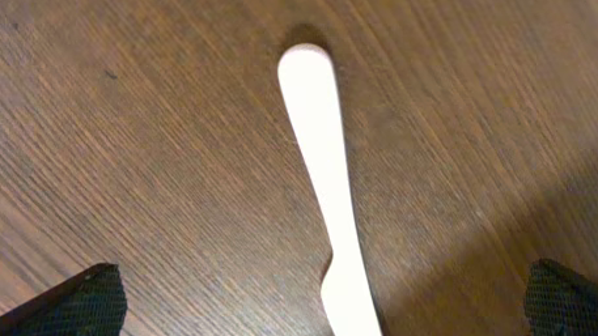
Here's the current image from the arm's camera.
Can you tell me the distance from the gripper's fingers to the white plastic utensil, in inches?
3.9 in
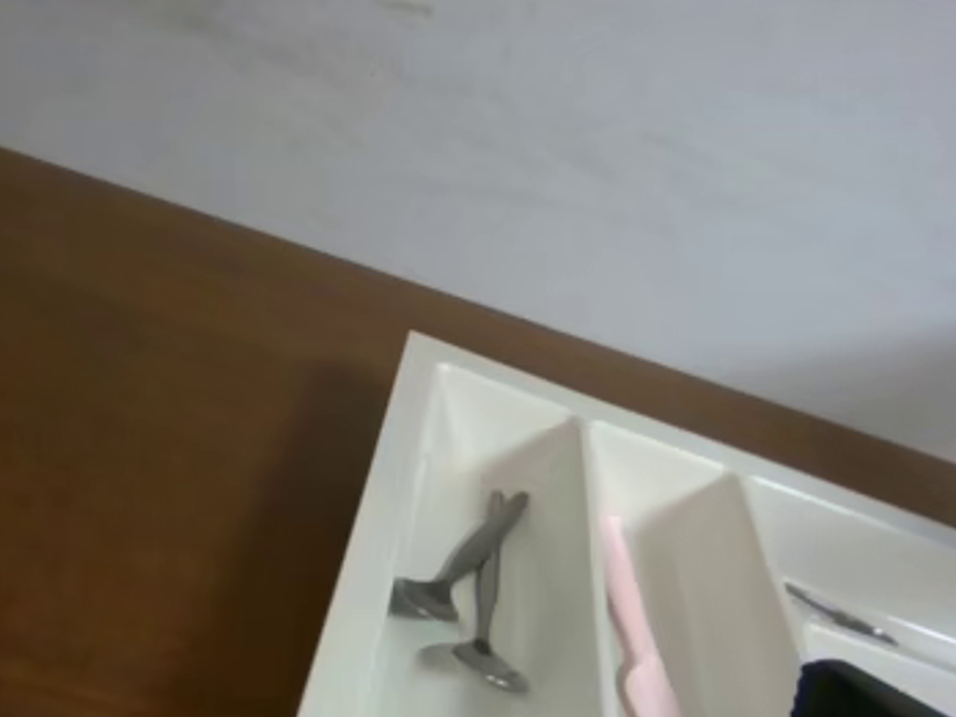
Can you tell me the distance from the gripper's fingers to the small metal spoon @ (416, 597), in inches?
10.4 in
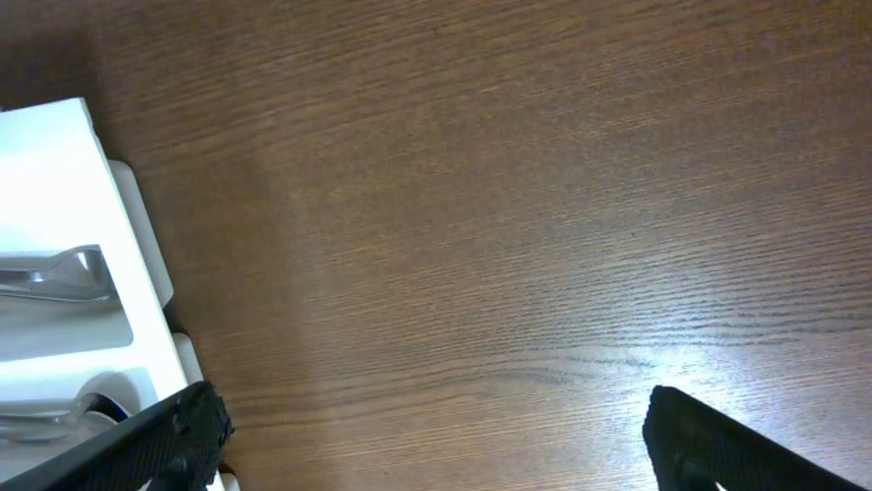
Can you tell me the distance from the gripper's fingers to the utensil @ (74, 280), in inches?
10.5 in
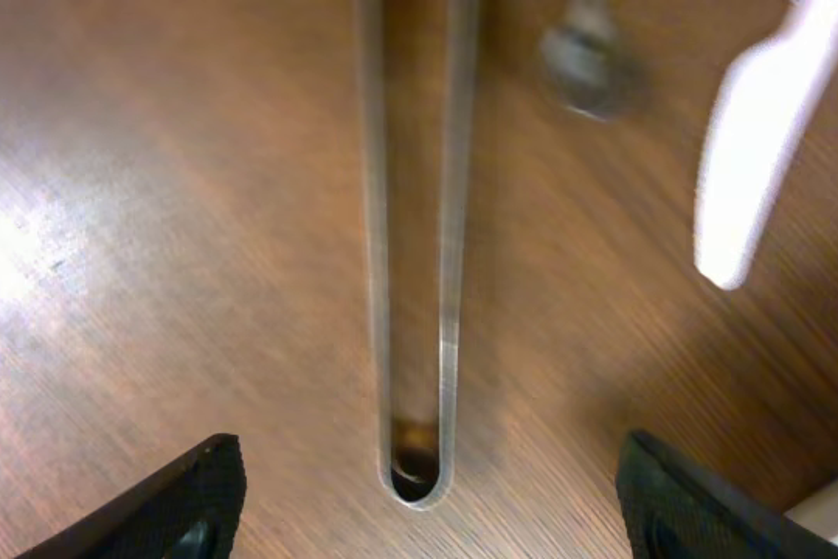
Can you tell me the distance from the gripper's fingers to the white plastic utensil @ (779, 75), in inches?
6.6 in
